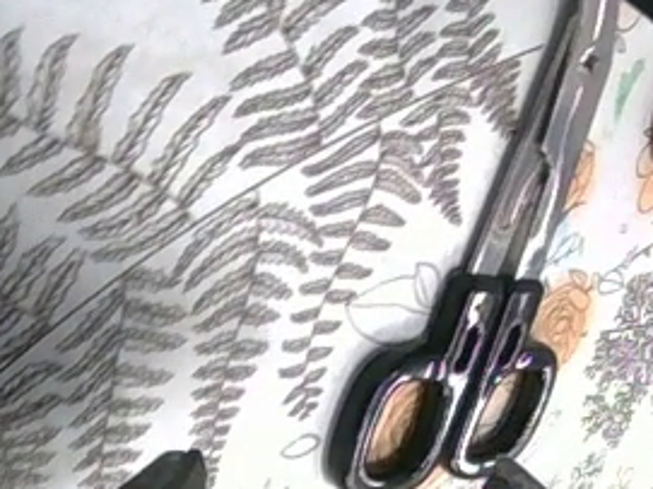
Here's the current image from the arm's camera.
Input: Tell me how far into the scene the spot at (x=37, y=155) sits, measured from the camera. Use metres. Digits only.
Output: 0.127
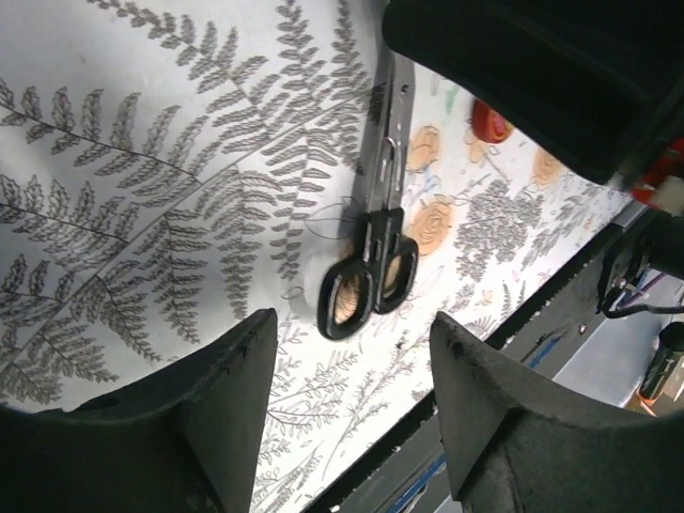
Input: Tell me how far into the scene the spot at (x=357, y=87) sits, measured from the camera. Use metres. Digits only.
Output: 0.151
